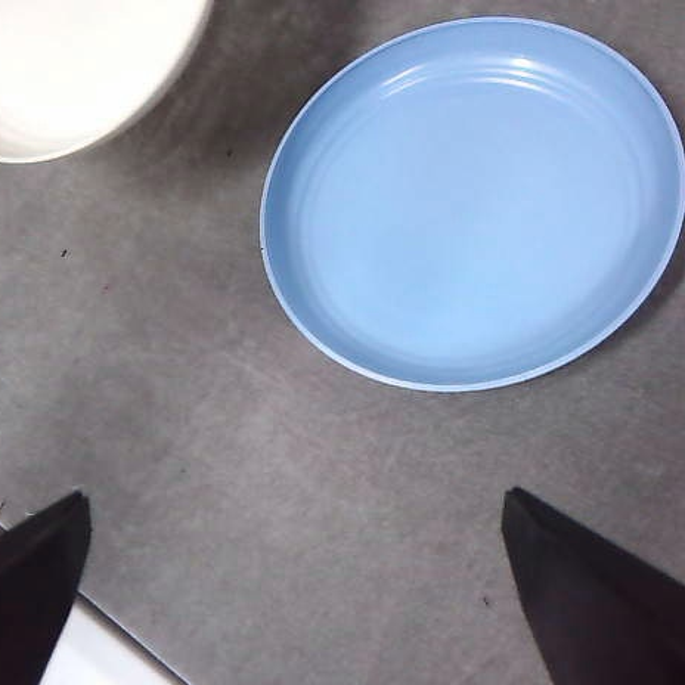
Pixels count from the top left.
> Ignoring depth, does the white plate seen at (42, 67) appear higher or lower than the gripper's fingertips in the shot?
Higher
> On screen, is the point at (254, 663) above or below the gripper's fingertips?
Below
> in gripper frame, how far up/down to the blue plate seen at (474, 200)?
0.8 in up
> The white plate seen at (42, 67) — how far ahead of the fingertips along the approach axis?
12.4 in
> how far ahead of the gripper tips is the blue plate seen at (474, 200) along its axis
9.5 in
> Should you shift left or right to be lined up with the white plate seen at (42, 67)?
Left
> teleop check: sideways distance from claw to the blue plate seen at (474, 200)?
3.6 in right
